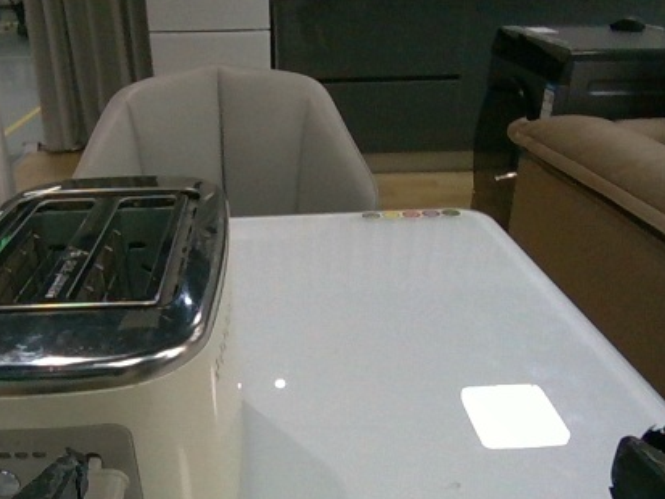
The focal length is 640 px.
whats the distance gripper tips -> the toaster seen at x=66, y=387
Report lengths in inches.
7.0
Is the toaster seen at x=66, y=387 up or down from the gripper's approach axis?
down
